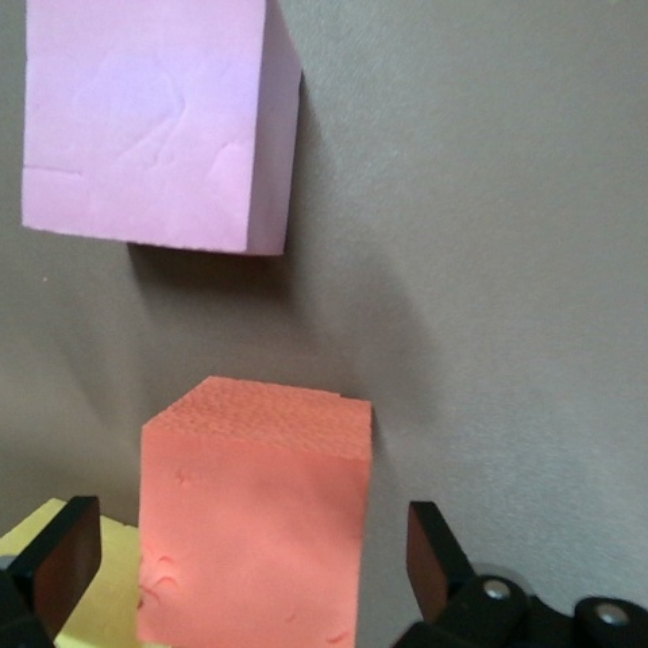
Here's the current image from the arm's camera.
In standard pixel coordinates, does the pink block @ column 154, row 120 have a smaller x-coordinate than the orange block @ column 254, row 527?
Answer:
yes
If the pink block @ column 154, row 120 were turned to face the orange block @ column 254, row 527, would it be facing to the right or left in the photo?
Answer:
right
